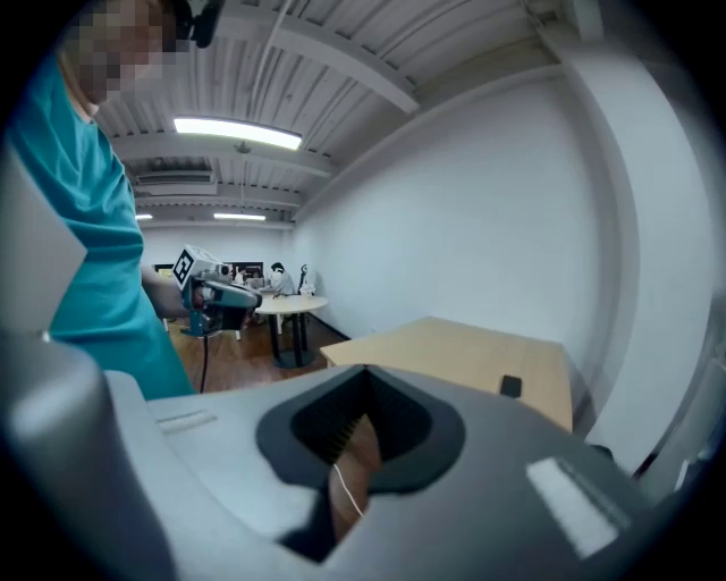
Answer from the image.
<question>Check which of point (492, 317) and point (518, 240) is farther from the camera.</question>
<answer>Point (492, 317).</answer>
<question>Please tell me whether point (448, 156) or point (237, 220) is farther from the camera.</question>
<answer>Point (237, 220).</answer>
<question>Say the depth of point (388, 350).</question>
<answer>Around 82.0 centimetres.</answer>
<question>Estimate the camera's range to point (419, 240).</question>
<answer>Around 146.7 centimetres.</answer>
<question>Measure how far point (388, 350) and point (419, 240) are from each other.</question>
<answer>Around 104.5 centimetres.</answer>
